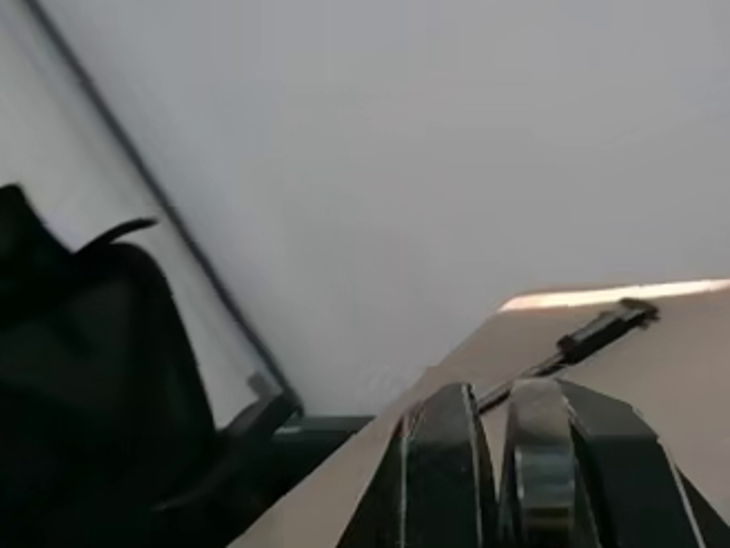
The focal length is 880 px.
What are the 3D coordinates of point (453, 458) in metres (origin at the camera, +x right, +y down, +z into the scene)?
(0.008, 0.016, 0.077)

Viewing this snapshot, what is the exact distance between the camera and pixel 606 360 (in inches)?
27.01

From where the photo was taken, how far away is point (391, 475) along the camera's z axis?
3.02 inches

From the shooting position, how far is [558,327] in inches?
30.94

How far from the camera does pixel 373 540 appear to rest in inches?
2.76

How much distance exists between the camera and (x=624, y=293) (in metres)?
0.78

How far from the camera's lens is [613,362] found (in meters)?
0.68

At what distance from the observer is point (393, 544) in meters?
0.07

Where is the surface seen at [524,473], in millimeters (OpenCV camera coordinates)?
(13, 16, 68)

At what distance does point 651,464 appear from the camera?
0.07 meters

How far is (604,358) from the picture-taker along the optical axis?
2.262 ft
